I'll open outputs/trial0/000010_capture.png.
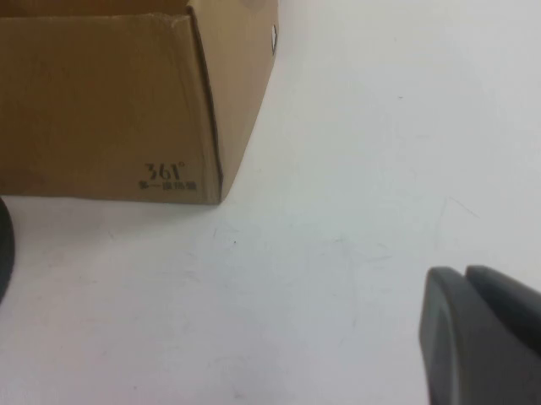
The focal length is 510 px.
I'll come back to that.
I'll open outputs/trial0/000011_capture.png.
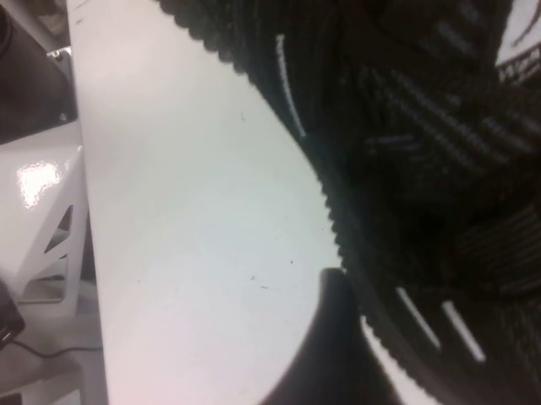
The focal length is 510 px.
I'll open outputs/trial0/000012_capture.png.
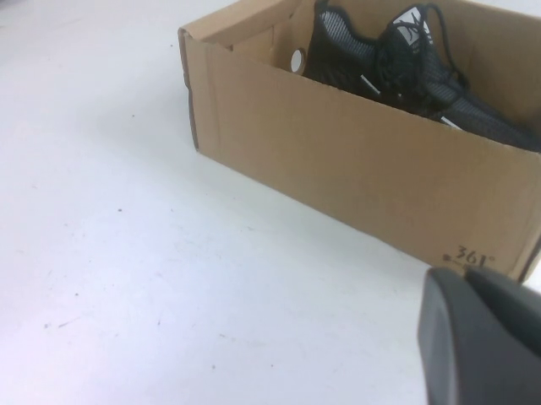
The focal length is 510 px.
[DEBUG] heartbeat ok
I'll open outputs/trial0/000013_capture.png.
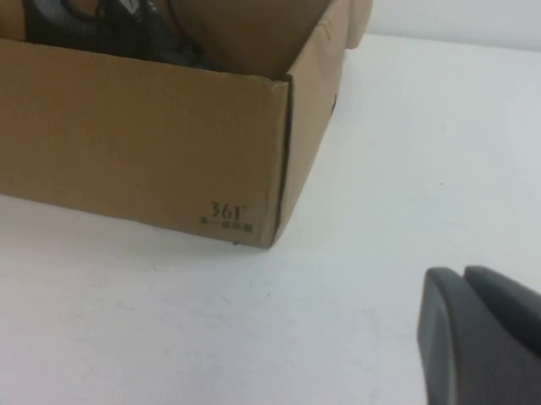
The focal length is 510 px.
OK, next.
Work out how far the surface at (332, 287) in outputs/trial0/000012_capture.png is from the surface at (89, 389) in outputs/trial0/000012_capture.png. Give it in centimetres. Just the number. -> 18.2
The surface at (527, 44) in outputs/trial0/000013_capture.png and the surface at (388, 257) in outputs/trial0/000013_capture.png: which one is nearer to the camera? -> surface at (388, 257) in outputs/trial0/000013_capture.png
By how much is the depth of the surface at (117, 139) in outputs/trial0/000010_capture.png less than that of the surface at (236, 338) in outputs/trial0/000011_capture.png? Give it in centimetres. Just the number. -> 7.7
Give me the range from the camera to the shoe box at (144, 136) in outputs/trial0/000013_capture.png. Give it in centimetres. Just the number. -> 31.7
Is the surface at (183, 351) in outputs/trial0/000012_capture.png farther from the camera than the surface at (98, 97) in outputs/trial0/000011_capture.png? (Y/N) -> N.
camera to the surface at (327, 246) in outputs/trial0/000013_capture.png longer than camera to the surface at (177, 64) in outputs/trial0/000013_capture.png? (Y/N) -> N.
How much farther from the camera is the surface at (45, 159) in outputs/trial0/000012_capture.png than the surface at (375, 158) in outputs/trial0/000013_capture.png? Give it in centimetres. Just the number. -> 8.1
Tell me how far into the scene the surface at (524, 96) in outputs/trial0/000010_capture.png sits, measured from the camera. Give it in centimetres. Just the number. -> 38.4
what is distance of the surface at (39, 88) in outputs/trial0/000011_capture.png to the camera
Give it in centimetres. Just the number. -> 43.8
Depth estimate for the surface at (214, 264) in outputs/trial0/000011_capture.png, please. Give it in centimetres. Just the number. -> 39.9
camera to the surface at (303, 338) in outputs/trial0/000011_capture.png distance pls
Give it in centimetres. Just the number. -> 36.3
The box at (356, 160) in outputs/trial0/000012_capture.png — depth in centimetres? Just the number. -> 39.0
